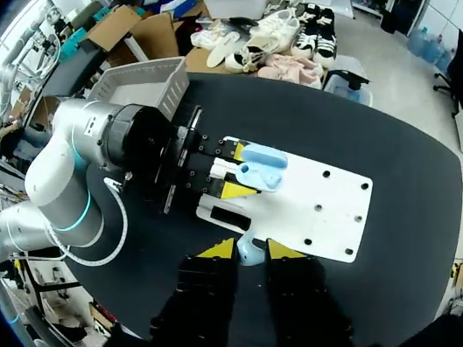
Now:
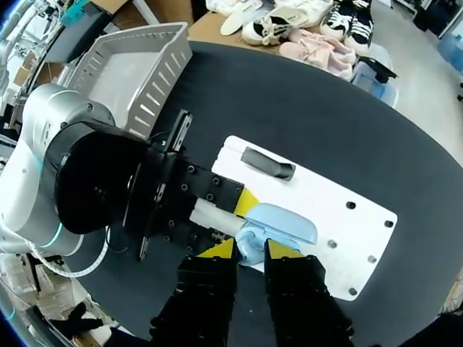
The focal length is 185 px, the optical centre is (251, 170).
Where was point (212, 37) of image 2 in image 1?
[201, 69]
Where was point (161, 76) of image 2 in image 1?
[169, 98]
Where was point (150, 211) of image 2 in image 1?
[178, 167]
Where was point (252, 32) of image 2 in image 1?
[234, 62]
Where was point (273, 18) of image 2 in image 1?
[250, 48]
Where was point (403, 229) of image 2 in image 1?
[380, 190]
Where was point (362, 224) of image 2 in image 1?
[341, 188]
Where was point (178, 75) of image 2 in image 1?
[180, 99]
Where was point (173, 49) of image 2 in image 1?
[176, 77]
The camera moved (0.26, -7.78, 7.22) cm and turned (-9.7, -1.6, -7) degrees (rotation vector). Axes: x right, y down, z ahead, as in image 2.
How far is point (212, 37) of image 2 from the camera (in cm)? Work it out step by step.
In image 1: (201, 69)
Lens distortion: too large to triangulate
Estimated depth ≈ 58.3 cm
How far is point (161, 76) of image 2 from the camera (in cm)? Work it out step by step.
In image 1: (169, 98)
Lens distortion: too large to triangulate
Estimated depth ≈ 24.7 cm
